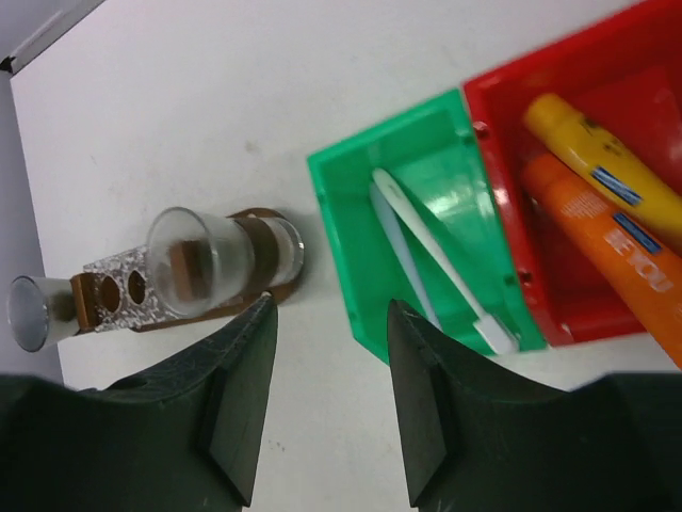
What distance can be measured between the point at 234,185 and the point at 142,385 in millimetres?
407

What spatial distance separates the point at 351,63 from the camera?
0.377 metres

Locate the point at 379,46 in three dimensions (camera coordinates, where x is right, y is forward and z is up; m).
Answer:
(0.036, 0.361, 0.180)

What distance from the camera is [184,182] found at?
49.8cm

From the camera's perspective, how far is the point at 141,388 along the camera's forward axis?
0.068 metres

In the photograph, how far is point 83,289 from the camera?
0.444 m

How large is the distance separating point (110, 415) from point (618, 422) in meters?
0.047

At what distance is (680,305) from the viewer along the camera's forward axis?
0.741 feet

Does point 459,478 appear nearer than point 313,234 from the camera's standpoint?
Yes

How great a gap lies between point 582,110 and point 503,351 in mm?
174

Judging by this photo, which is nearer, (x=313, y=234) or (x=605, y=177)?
(x=605, y=177)

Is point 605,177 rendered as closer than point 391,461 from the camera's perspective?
Yes

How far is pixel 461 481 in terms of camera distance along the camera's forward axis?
0.216 ft

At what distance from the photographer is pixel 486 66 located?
31.9 cm

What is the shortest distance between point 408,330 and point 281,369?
0.360m

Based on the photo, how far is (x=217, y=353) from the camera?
0.091 metres

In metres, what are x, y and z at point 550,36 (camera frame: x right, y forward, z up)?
(0.151, 0.296, 0.155)

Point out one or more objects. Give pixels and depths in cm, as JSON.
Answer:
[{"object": "red bin", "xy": [597, 75], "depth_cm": 25.9}]
